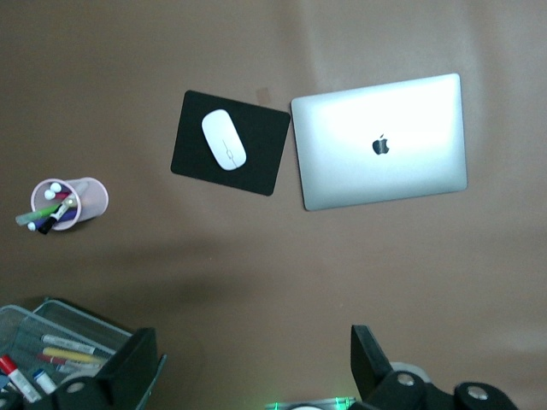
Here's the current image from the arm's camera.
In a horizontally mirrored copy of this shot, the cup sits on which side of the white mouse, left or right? right
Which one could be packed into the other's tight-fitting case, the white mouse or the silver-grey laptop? the white mouse
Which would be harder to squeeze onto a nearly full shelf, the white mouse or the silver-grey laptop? the silver-grey laptop
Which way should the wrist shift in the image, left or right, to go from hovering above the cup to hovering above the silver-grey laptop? right
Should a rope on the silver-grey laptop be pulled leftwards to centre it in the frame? yes
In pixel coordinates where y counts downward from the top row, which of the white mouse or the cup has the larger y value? the cup
